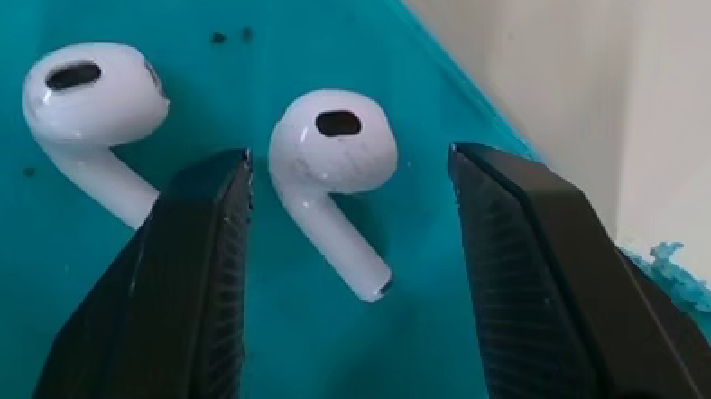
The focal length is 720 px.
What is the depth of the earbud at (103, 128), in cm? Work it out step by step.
Real size ≈ 1.8 cm
Edge pixels: (61, 171), (155, 77)
Apparent size = √((155 - 61)² + (171 - 77)²) = 133 px
Distance = focal length × real size / apparent size = 720 × 1.8 / 133 = 9.7 cm
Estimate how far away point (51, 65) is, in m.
0.10
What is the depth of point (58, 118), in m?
0.09
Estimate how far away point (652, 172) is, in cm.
13.0
